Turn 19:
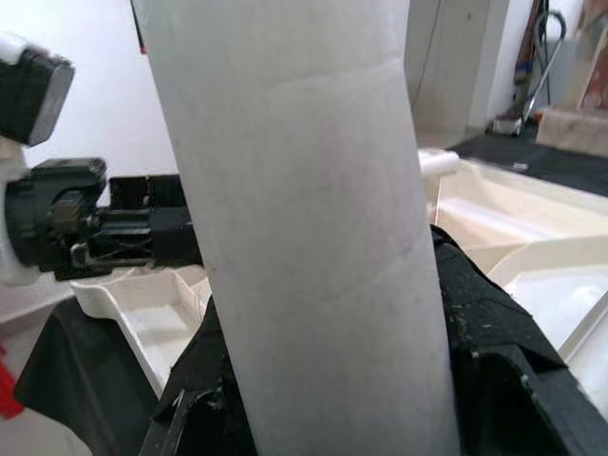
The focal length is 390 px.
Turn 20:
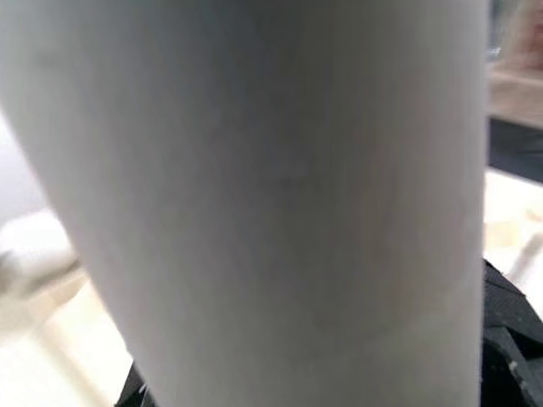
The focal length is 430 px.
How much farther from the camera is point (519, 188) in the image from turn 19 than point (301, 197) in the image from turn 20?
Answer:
445mm
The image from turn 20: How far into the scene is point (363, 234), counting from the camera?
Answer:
51mm
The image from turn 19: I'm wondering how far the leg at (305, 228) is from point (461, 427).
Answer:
41mm
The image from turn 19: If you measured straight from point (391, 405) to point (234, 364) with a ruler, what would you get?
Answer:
24mm
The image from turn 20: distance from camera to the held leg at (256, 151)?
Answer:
46mm
